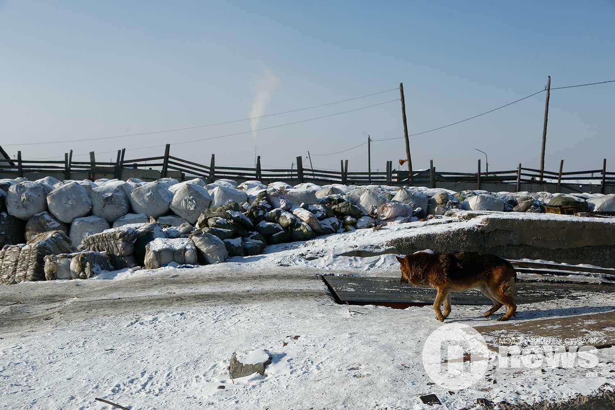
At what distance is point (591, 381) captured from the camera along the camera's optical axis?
258 cm

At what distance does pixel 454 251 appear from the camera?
7402mm

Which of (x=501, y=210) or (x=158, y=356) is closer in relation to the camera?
(x=158, y=356)

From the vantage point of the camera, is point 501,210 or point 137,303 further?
point 501,210

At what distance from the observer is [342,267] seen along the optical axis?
7227mm

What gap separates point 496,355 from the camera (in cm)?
299

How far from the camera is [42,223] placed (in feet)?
32.0

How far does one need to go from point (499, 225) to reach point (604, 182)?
18313mm

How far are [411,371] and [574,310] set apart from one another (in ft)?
8.35

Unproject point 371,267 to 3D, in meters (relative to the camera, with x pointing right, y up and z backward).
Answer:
(1.02, -1.00, -7.20)

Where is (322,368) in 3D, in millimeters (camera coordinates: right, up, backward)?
(100, -1119, -3109)

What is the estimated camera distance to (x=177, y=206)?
10.1 metres

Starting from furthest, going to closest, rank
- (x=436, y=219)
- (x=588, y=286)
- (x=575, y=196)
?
(x=575, y=196) → (x=436, y=219) → (x=588, y=286)

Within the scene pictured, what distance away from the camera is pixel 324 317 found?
4.37 m

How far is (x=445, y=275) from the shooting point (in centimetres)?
397

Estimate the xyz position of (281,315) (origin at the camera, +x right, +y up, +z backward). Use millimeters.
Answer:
(-253, -1088, -4488)

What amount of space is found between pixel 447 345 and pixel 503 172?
61.8ft

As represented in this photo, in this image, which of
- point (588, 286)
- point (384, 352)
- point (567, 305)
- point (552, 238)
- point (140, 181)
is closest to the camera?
point (384, 352)

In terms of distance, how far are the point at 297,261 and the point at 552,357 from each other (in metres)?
4.85

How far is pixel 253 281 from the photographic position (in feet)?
20.7

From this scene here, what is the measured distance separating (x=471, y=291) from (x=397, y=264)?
1.75 metres

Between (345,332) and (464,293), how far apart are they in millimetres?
2434
